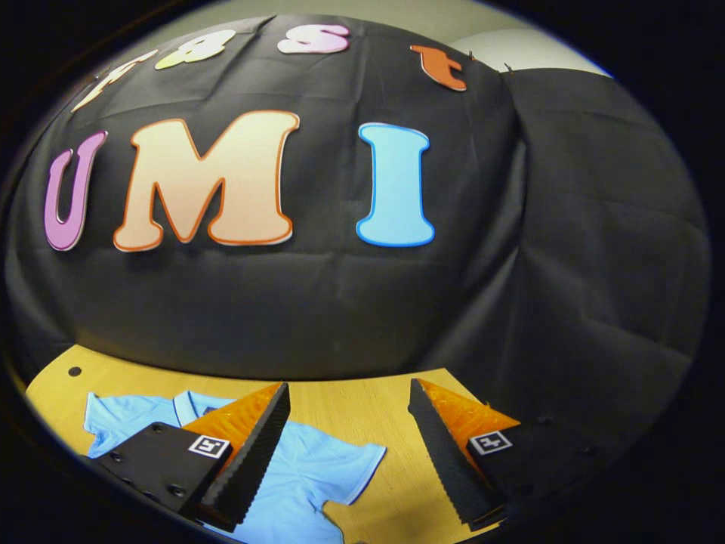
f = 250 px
Input: From this vantage point, how far off is the spot at pixel (358, 140)?
A. 41.2 cm B. 358.6 cm C. 84.8 cm D. 174.4 cm
Output: A
Input: What distance is the spot at pixel (471, 124) from the camera at?
A. 31.4 cm B. 50.0 cm
Output: B
Input: depth of the spot at pixel (225, 261)
A. 54.2 cm B. 36.4 cm C. 24.5 cm
Output: B
Input: Between the spot at pixel (358, 140) and the spot at pixel (355, 421), what's the distance?
A. 61.1 cm B. 28.7 cm
Output: A
Input: Tell me the distance between the camera and the spot at pixel (335, 372).
A. 50.0 cm B. 35.6 cm C. 70.0 cm D. 98.2 cm
Output: A
Input: If you measured straight from the spot at pixel (471, 124) to the spot at pixel (168, 375) with a ruler, what would you get?
A. 106.8 cm B. 75.6 cm
Output: A
Input: So how far away from us is the spot at pixel (168, 375) in this picture?
A. 68.7 cm B. 127.5 cm C. 37.0 cm D. 236.5 cm
Output: C
Input: Checking: how far is the spot at pixel (355, 421) from my camera right now?
A. 9.4 cm B. 14.7 cm C. 36.2 cm D. 23.1 cm
Output: C
